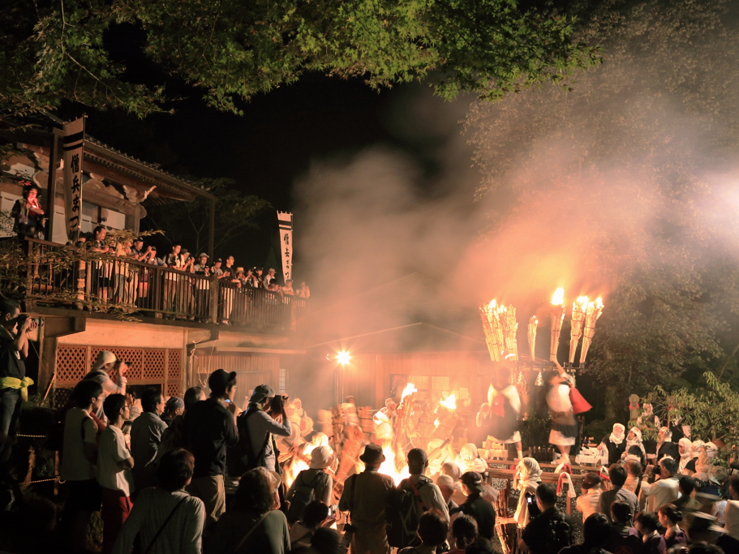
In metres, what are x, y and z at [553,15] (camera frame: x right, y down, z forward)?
(2.64, -3.75, 9.72)

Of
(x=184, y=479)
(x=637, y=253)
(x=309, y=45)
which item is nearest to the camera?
(x=184, y=479)

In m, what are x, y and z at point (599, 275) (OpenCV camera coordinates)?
(6.40, -0.04, 18.96)

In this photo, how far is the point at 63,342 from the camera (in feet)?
38.1

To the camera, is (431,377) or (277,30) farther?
(431,377)

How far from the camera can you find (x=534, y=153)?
19811 mm

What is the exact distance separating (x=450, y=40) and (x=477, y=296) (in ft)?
47.6

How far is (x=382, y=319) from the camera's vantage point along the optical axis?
21191mm

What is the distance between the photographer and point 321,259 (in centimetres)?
2427

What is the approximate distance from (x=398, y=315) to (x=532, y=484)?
45.6ft

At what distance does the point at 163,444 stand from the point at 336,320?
15552 millimetres

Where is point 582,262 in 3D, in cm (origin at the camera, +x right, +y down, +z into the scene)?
(597, -41, 1901)

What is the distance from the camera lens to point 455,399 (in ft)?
54.9

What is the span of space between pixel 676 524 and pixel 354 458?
3.60 m

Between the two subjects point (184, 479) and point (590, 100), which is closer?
point (184, 479)

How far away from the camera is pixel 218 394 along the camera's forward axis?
5220mm

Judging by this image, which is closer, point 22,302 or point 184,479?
point 184,479

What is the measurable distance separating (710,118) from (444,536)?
17.3m

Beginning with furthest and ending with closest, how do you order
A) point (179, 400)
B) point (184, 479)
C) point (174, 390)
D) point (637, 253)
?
point (637, 253) > point (174, 390) > point (179, 400) > point (184, 479)

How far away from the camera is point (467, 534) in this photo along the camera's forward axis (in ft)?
14.9

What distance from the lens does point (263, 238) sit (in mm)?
28668

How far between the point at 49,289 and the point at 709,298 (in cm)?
1741

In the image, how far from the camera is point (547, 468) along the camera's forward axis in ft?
41.2
